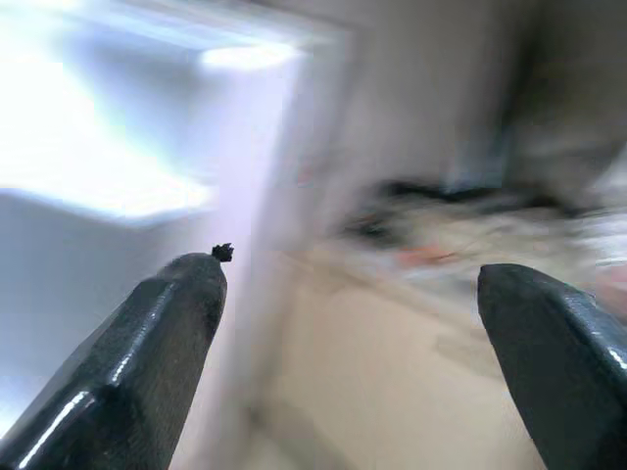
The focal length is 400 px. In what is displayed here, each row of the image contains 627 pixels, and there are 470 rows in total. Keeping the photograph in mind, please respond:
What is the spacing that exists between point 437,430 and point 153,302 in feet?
2.811

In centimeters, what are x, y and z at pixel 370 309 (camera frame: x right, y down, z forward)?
(11.7, 15.3, 86.4)

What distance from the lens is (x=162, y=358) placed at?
64 mm

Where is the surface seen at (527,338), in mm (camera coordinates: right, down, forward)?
(41, 19, 78)

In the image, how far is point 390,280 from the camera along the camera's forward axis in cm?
85.4

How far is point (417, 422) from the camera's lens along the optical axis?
2.668 ft

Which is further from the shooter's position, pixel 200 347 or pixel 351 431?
pixel 351 431

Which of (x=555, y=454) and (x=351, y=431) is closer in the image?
(x=555, y=454)

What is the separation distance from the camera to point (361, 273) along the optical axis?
34.51 inches

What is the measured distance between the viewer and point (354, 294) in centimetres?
88.2

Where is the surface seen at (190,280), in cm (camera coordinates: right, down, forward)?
(-2.6, 0.8, 8.1)

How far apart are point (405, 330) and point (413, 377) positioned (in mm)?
94

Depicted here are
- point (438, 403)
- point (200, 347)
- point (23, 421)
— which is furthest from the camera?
point (438, 403)

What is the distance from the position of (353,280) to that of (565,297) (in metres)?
0.815

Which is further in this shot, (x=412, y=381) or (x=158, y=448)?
(x=412, y=381)

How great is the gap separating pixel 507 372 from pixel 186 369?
0.213 feet

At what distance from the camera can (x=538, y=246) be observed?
928mm

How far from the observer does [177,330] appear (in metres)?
0.070

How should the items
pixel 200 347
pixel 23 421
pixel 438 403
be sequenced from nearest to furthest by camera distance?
pixel 23 421 < pixel 200 347 < pixel 438 403

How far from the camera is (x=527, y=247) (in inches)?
36.46

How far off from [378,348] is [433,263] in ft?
0.720

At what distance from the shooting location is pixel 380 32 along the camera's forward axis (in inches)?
34.49

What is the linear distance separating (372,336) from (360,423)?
18.9cm
